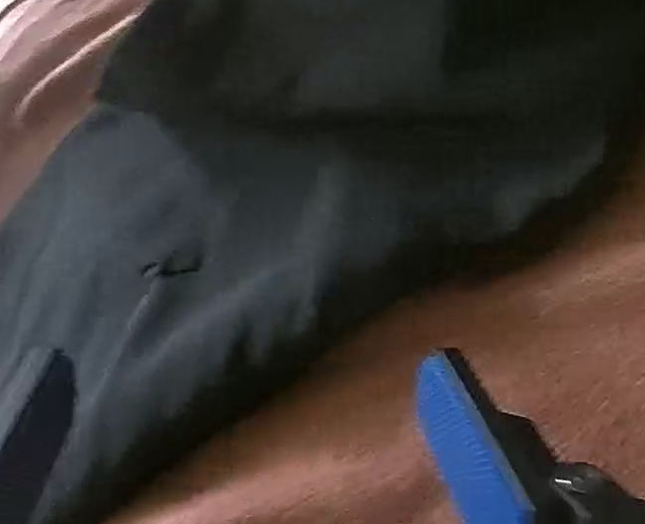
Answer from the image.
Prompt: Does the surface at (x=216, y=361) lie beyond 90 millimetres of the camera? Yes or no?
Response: yes

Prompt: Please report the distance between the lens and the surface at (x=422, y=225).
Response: approximately 16.0 centimetres

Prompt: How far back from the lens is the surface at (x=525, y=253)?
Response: approximately 15.2 centimetres

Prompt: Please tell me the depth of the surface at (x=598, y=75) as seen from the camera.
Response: approximately 14.4 centimetres

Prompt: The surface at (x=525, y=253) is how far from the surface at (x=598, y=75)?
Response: approximately 4.8 centimetres

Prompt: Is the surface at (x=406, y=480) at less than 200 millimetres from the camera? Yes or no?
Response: yes

